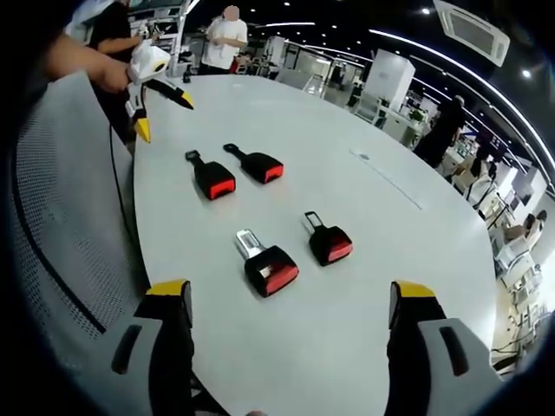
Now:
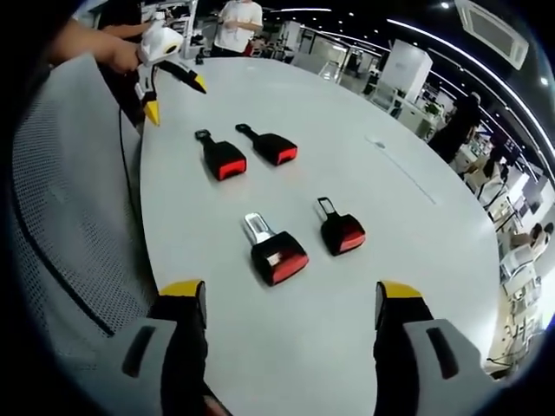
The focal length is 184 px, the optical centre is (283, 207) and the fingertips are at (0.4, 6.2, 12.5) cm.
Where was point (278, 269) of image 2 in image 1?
[270, 281]
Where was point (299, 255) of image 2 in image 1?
[289, 267]
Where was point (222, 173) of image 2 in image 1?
[213, 193]
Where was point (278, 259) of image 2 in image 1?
[270, 272]
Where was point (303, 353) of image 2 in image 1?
[300, 359]
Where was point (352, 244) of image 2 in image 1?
[340, 254]
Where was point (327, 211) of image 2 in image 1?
[314, 224]
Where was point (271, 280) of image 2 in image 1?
[265, 291]
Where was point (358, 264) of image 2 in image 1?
[347, 273]
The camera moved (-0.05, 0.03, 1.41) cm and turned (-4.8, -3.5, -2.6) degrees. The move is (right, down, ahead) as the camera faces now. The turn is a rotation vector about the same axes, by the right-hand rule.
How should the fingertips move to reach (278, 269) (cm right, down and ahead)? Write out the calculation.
Match in image 1: (270, 281)
Lens distortion: small
Without the rotation = (270, 281) rotated by (4.8, 3.5, 2.6) degrees = (279, 263)
Parallax in y = 263 - 269 = -6 px, too small to triangulate
Depth ≈ 18.3 cm
Right of the camera ≈ -0.6 cm
Down from the camera ≈ 6.4 cm
Offset = (right, down, depth) - fingertips = (-0.6, 6.4, 18.3) - (0.4, 6.2, 12.5) = (-1.0, 0.2, 5.8) cm
If I closed now, would that point be between the fingertips? no
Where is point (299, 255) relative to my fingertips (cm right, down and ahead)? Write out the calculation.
Match in image 1: (289, 267)
Lens distortion: small
Without the rotation = (289, 267) rotated by (4.8, 3.5, 2.6) degrees = (298, 251)
Parallax in y = 251 - 255 = -4 px, too small to triangulate
Depth ≈ 19.6 cm
Right of the camera = (x - centre x) * depth / focal length = (299 - 283) * 19.6 / 184 = 1.7 cm
Down from the camera = (y - centre y) * depth / focal length = (255 - 207) * 19.6 / 184 = 5.1 cm
Offset = (right, down, depth) - fingertips = (1.7, 5.1, 19.6) - (0.4, 6.2, 12.5) = (1.3, -1.1, 7.1) cm
If I closed now, would that point be between the fingertips? no
